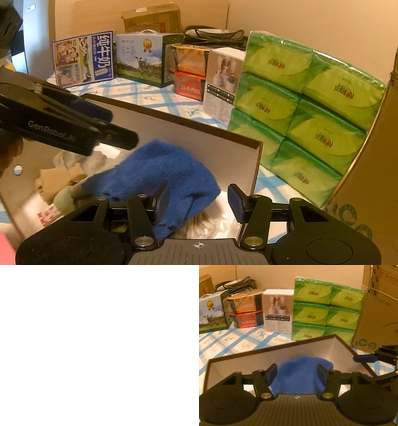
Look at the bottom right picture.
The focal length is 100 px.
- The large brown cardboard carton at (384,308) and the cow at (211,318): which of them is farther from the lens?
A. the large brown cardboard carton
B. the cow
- B. the cow
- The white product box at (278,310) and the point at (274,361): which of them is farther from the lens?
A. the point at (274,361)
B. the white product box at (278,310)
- B. the white product box at (278,310)
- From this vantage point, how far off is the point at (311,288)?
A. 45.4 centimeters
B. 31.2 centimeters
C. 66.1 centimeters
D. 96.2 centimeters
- B. 31.2 centimeters
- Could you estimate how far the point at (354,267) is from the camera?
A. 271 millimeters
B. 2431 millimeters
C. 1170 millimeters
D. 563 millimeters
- D. 563 millimeters
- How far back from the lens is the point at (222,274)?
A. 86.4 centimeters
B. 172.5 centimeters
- A. 86.4 centimeters
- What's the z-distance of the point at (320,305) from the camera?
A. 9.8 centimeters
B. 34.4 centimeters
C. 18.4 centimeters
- B. 34.4 centimeters
